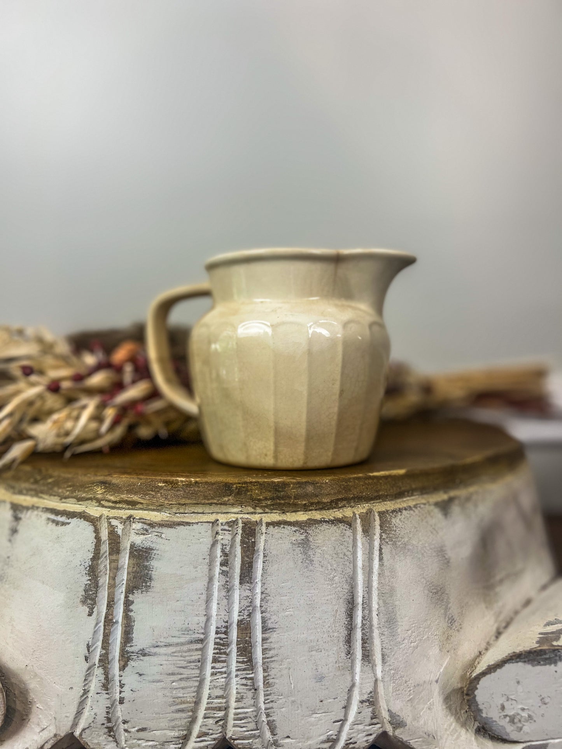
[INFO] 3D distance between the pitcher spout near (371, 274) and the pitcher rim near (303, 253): 43 millimetres
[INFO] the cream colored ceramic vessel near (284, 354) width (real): 145 millimetres
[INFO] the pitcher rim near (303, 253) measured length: 112 millimetres
